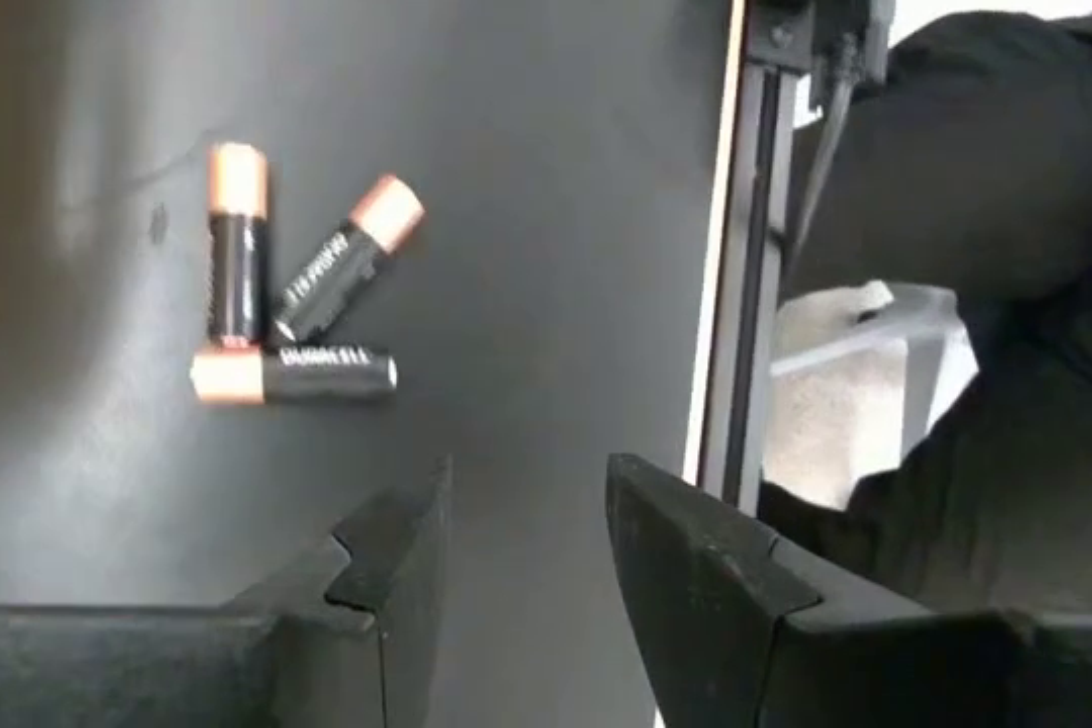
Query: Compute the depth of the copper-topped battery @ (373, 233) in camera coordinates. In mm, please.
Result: Approximately 178 mm.
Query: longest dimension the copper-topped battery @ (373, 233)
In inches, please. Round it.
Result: Approximately 2 in.
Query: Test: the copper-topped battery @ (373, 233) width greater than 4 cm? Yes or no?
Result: No.
